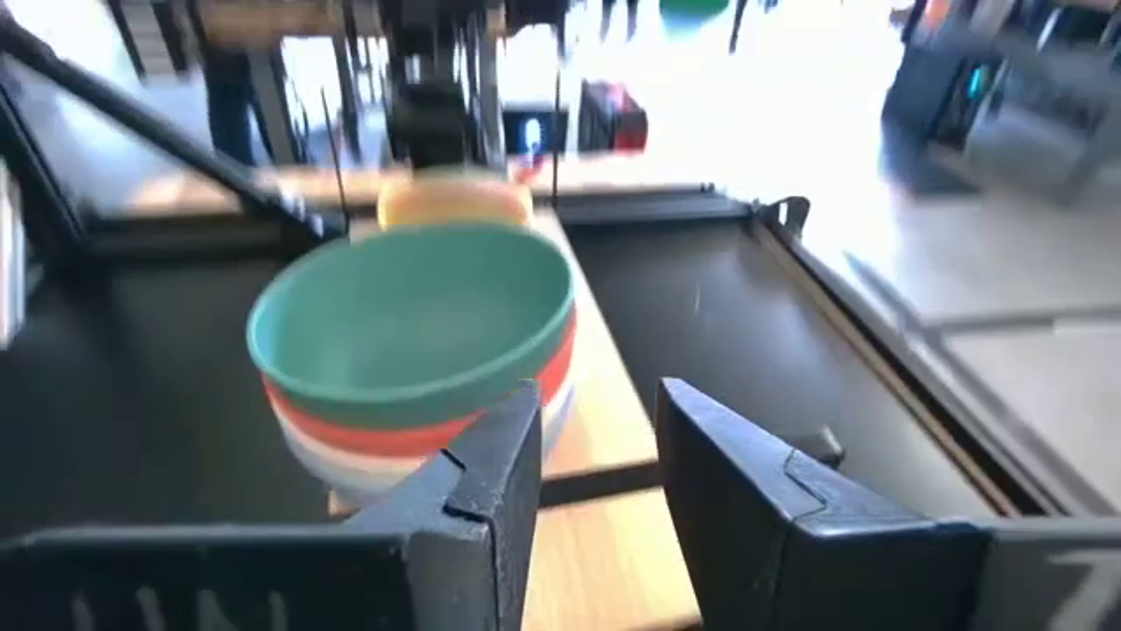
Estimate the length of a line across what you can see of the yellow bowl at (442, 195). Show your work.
Physical size ≈ 11.9 cm
Edges: (378, 200), (530, 196)
Size in the image = √((530 − 378)² + (200 − 196)²) = 152 px
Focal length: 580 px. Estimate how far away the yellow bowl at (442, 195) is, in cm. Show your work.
Distance = focal length × physical size ÷ size in the image = 580 × 11.9 ÷ 152 = 45.4 cm
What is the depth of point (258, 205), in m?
0.57
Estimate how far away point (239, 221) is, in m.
0.59
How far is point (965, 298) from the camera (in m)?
1.98
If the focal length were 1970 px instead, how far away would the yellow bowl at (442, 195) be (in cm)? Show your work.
Distance = focal length × physical size ÷ size in the image = 1970 × 11.9 ÷ 152 = 154.2 cm
